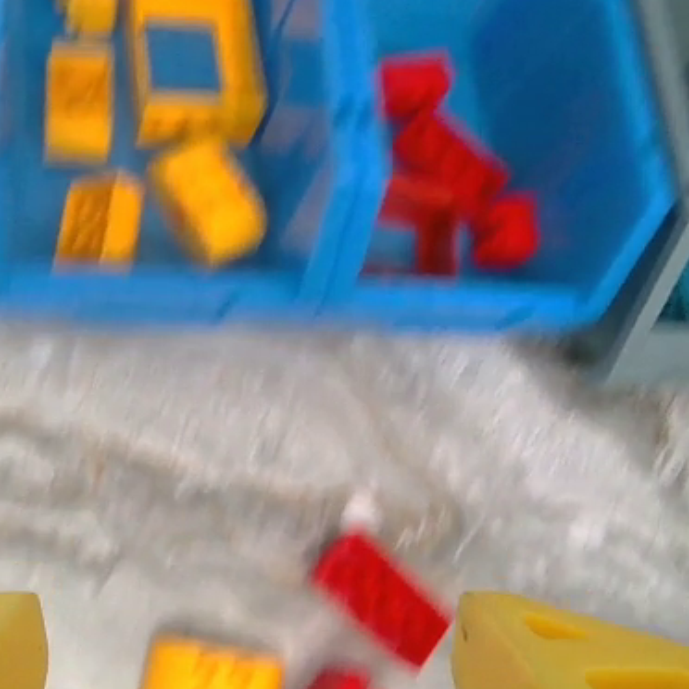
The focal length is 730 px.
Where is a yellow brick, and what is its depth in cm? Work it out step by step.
Pixel: (78, 84)
Edges: (77, 161), (80, 43)
Apparent size = sqrt((80 - 77)^2 + (161 - 43)^2) = 118 px
Real size: about 6.2 cm
Distance from the camera = focal length * real size / apparent size = 730 * 6.2 / 118 = 38.4 cm
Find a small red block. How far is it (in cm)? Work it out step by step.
Pixel: (354, 571)
Edges: (328, 548), (436, 644)
Apparent size = sqrt((436 - 328)^2 + (644 - 548)^2) = 144 px
Real size: about 6.7 cm
Distance from the camera = focal length * real size / apparent size = 730 * 6.7 / 144 = 34.0 cm
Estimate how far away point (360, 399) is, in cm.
38.7
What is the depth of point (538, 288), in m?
0.40
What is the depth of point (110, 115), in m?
0.37
